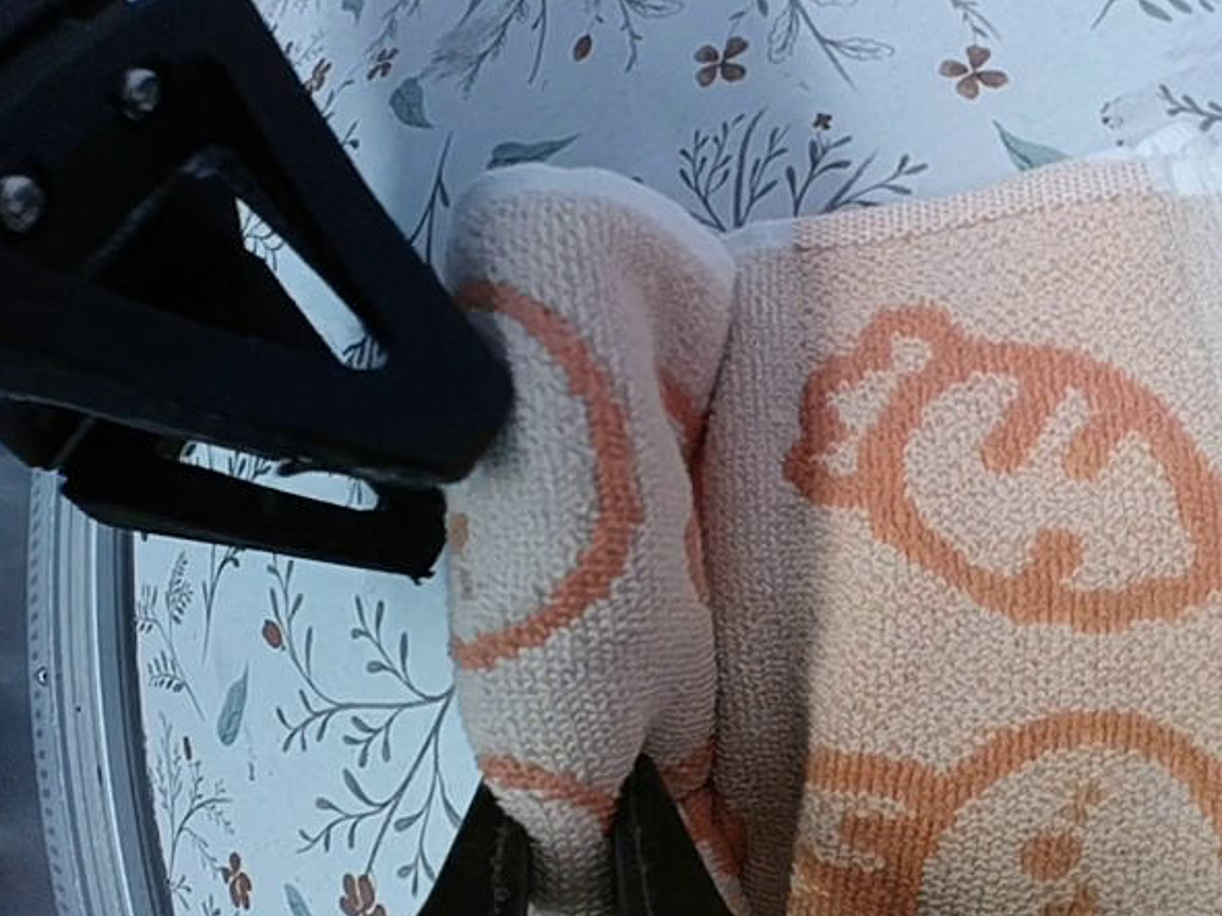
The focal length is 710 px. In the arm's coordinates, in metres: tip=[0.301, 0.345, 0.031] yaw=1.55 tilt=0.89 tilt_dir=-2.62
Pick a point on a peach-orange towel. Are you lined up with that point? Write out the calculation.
Peach-orange towel: at (838, 526)
Where the gripper would land, going straight down: (572, 784)
Error right in the picture: about 0.035 m
Error up in the picture: about 0.037 m
Picture right, in the arm's axes = (cos(yaw), sin(yaw)) = (cos(1.55), sin(1.55)) = (0.021, 1.000)
Picture up, in the arm's axes = (-sin(yaw), cos(yaw)) = (-1.000, 0.021)
Move = error right * picture right + error up * picture up = 0.035 * (0.021, 1.000) + 0.037 * (-1.000, 0.021) = (-0.036, 0.036) m
Target = tip + move = (0.301, 0.345) + (-0.036, 0.036) = (0.265, 0.381) m
Length of the move = sqrt((-0.036)^2 + 0.036^2) = 0.051 m
Lined up (within 0.02 m)? 0.051 >= 0.02, so no
